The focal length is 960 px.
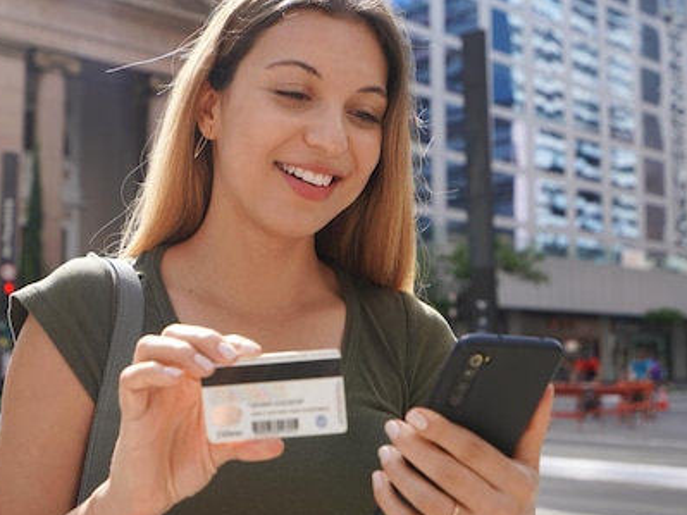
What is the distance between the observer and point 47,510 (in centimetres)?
158

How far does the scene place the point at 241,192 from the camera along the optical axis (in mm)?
1852

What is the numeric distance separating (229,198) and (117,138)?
1379 inches

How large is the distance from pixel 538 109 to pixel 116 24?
26.8 m

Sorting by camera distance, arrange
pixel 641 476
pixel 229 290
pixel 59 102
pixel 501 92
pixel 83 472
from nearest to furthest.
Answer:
pixel 83 472 → pixel 229 290 → pixel 641 476 → pixel 59 102 → pixel 501 92

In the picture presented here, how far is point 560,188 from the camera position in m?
52.0

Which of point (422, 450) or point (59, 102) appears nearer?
point (422, 450)

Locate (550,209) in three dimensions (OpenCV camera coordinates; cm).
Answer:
(1081, -254, 5107)

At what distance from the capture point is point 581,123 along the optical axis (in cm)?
5460

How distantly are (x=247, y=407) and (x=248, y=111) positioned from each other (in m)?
0.71

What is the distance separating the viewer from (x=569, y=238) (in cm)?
5202

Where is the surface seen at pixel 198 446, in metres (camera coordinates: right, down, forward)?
(-0.20, 0.27, 1.35)

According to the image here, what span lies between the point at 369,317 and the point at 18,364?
723mm

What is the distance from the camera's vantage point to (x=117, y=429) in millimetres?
1608

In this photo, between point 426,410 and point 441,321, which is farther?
point 441,321

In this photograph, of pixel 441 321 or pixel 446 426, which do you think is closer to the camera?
pixel 446 426

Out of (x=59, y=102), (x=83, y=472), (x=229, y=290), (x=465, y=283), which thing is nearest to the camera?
(x=83, y=472)

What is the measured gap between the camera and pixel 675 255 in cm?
6049

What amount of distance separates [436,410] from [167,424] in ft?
1.23

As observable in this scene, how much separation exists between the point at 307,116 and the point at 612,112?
58098mm

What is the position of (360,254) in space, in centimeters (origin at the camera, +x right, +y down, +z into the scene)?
(4, -1, 219)

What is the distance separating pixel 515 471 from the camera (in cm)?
136

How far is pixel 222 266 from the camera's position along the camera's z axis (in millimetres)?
1952
